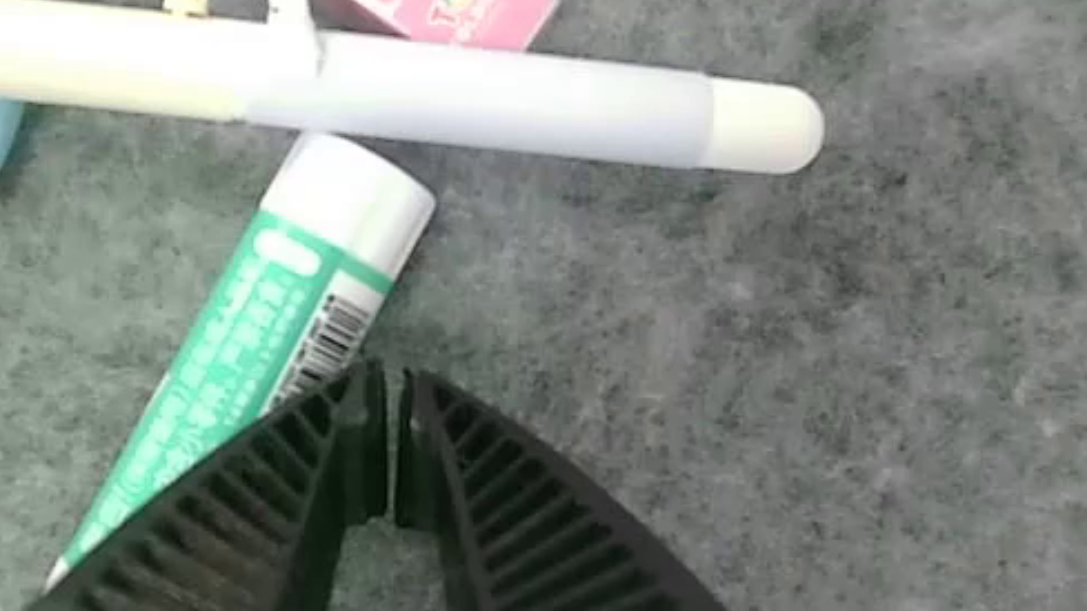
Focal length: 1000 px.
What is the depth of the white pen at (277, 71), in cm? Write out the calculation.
Real size: about 1.2 cm
Endpoints: (272, 124), (282, 20)
Size in pixels = sqrt((282 - 272)^2 + (124 - 20)^2) = 104 px
Depth = focal length * real size / size in pixels = 1000 * 1.2 / 104 = 11.5 cm
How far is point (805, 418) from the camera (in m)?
0.143
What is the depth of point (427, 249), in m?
0.138
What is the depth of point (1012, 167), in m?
0.151
